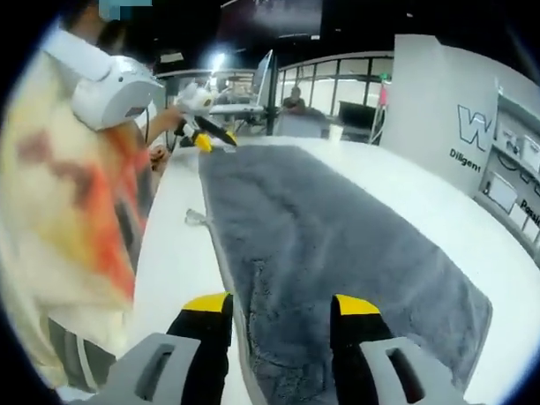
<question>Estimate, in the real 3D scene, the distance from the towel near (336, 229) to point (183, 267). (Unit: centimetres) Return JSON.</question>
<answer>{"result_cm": 20.2}</answer>
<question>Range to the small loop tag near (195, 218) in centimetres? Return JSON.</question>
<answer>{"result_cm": 25.5}</answer>
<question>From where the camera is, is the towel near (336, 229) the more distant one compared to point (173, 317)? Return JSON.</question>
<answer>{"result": true}</answer>
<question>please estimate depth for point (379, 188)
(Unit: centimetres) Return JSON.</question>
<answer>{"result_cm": 41.0}</answer>
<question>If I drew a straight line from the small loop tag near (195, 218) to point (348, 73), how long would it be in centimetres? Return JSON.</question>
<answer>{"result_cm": 474.3}</answer>
